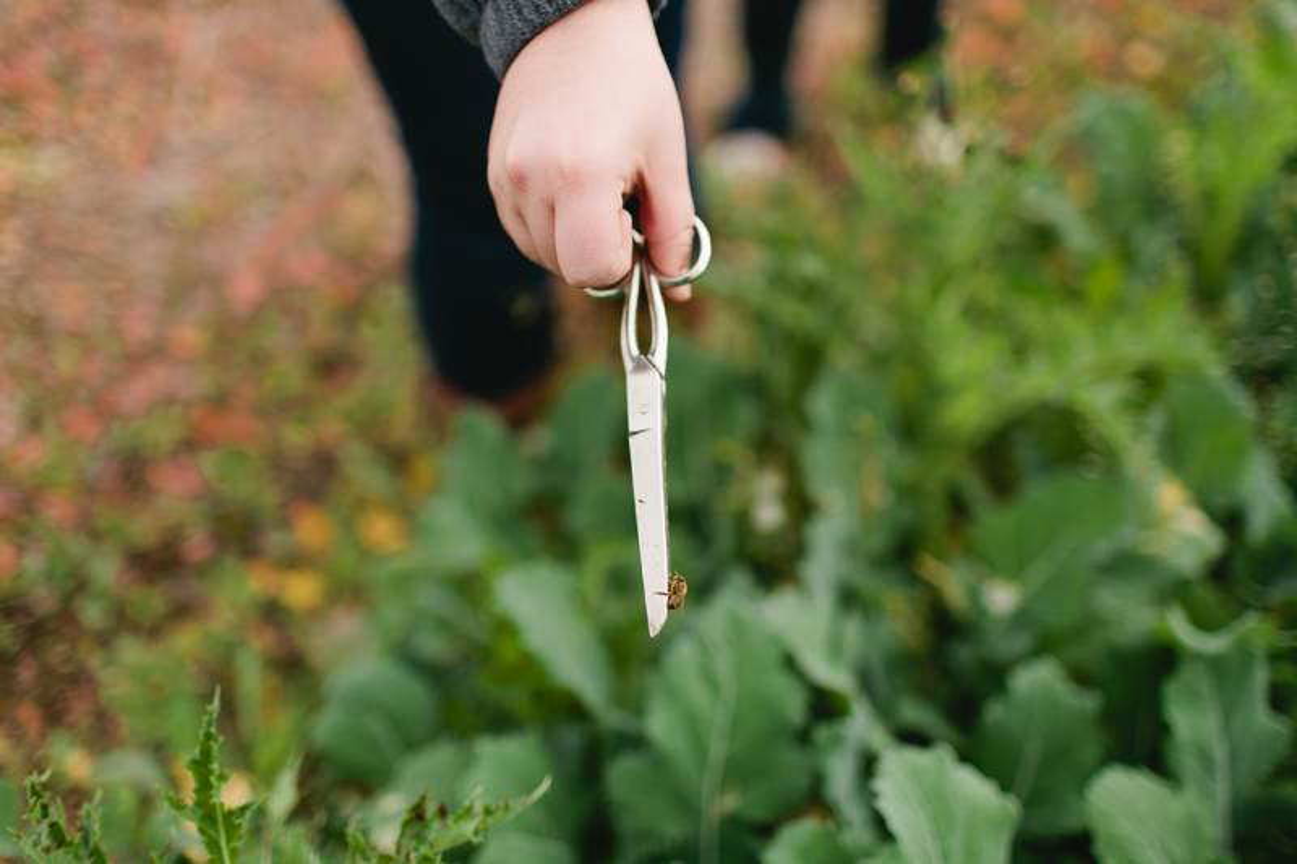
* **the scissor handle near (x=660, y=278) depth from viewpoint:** 39.8 centimetres.
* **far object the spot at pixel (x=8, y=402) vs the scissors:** The spot at pixel (x=8, y=402).
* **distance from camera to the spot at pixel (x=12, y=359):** 48.3 centimetres.
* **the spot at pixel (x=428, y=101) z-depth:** 59.2 centimetres.
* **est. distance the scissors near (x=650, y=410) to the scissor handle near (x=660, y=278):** 6.9 centimetres.
